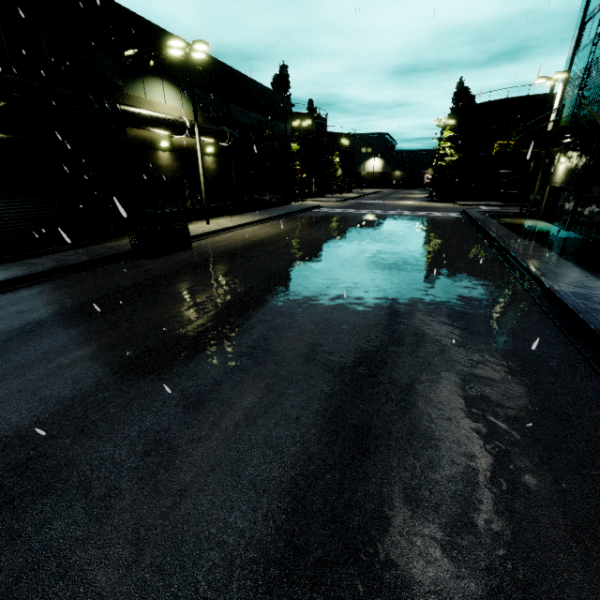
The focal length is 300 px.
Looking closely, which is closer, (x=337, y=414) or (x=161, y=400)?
(x=337, y=414)

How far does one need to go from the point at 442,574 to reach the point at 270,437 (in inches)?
86.2

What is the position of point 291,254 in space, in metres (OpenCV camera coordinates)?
(-0.40, -2.05, 13.54)

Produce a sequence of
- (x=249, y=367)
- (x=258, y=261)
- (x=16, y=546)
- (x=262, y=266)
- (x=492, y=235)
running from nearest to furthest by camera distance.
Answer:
(x=16, y=546), (x=249, y=367), (x=262, y=266), (x=258, y=261), (x=492, y=235)

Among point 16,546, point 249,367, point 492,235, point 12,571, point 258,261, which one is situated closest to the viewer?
point 12,571

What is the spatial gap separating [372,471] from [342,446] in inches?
18.1

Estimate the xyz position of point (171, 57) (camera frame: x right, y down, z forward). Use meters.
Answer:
(-7.88, -14.82, 18.34)

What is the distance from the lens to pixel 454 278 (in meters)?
10.2

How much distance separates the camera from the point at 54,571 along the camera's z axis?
2.61 meters

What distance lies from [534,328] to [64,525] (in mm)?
8720

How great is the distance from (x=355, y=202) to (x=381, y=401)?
136 ft

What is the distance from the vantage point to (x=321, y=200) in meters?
44.0

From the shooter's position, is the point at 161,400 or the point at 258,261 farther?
the point at 258,261

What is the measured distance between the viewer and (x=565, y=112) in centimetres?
2067

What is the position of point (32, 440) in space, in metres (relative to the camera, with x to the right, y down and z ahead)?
(-3.50, 1.83, 3.92)

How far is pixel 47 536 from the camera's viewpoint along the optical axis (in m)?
2.86

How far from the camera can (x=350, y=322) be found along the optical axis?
7.10m

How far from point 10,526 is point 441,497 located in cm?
436

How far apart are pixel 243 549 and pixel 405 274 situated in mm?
9599

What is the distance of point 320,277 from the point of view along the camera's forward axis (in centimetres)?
1033

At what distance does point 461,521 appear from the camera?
2.98m

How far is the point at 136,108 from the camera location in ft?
50.2

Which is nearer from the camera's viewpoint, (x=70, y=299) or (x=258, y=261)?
(x=70, y=299)
